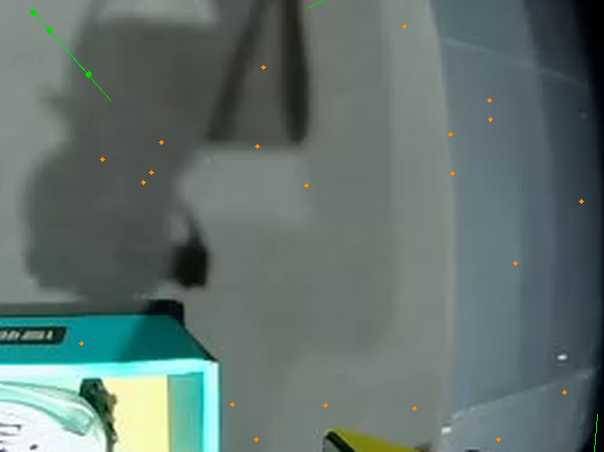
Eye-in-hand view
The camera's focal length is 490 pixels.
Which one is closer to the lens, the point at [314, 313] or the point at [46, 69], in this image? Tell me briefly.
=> The point at [46, 69] is closest.
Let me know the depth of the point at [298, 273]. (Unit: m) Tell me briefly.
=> It's 0.405 metres away.
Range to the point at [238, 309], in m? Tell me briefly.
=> Approximately 0.385 metres.
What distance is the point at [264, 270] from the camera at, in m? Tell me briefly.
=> About 0.393 metres.
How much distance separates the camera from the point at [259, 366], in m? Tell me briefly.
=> Looks like 0.391 metres.
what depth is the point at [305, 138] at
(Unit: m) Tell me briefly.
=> Around 0.410 metres.
